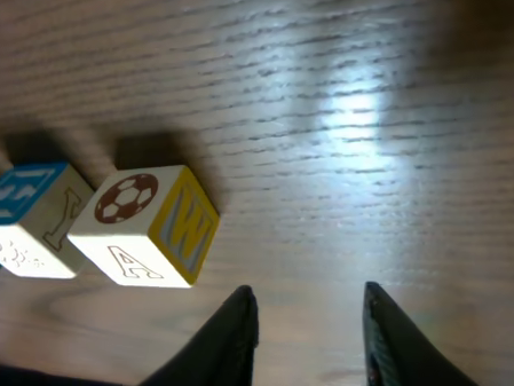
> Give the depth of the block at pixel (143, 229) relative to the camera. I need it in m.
The block at pixel (143, 229) sits about 0.104 m away.
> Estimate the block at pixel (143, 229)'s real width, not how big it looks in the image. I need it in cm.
Just about 4.5 cm.
